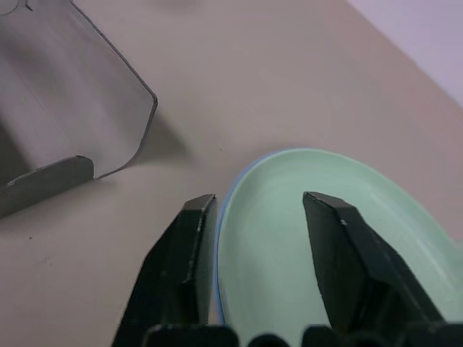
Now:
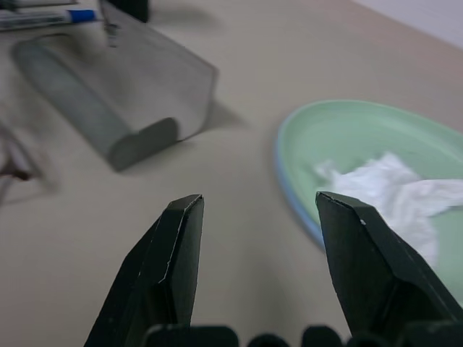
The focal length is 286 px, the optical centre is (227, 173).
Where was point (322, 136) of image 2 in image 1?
[279, 189]
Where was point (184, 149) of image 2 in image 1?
[100, 189]
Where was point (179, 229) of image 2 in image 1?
on the gripper
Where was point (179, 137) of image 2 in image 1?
[95, 175]
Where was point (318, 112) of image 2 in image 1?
[282, 156]
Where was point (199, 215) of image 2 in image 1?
on the gripper
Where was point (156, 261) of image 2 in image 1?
on the gripper
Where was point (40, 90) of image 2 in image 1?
out of view
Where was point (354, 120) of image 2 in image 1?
[320, 169]
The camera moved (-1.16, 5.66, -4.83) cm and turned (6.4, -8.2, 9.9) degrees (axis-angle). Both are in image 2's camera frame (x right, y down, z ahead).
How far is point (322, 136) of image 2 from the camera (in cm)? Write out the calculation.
In image 1: (279, 189)
Lens distortion: small
Without the rotation = (279, 189) rotated by (-6.4, 8.2, -9.9) degrees = (328, 209)
Shift in y = 209 - 136 = 73 px
Pixels from centre = 209 - 173 = 36 px
Depth = (focal length × move down - pixels from centre × move ahead) / shift = (286 × 5.66 - 36 × (-4.83)) / 73 = (1618.76 - (-173.88)) / 73 = 1792.64 / 73 = 24.6 cm
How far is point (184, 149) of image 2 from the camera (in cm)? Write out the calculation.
In image 1: (100, 189)
Lens distortion: small
Without the rotation = (100, 189) rotated by (-6.4, 8.2, -9.9) degrees = (152, 237)
Shift in y = 237 - 149 = 88 px
Pixels from centre = 237 - 173 = 64 px
Depth = (focal length × move down - pixels from centre × move ahead) / shift = (286 × 5.66 - 64 × (-4.83)) / 88 = (1618.76 - (-309.12)) / 88 = 1927.88 / 88 = 21.9 cm
